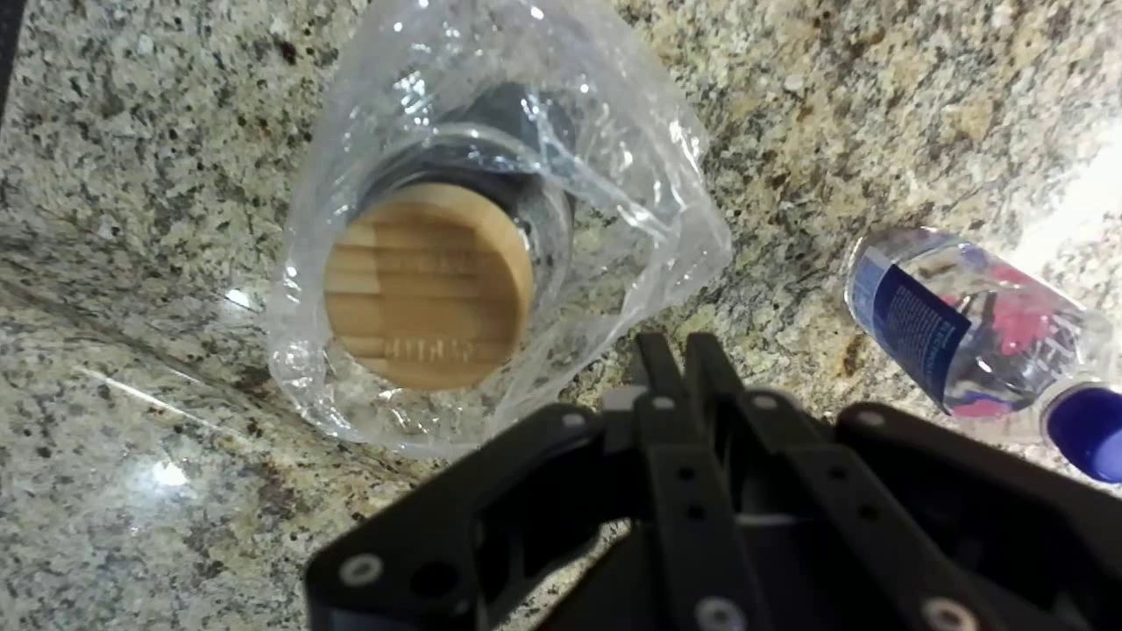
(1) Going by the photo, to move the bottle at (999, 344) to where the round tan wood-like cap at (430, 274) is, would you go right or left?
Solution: left
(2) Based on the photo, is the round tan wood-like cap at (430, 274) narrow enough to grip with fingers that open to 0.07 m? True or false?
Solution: true
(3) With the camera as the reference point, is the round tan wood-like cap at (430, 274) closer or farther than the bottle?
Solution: closer
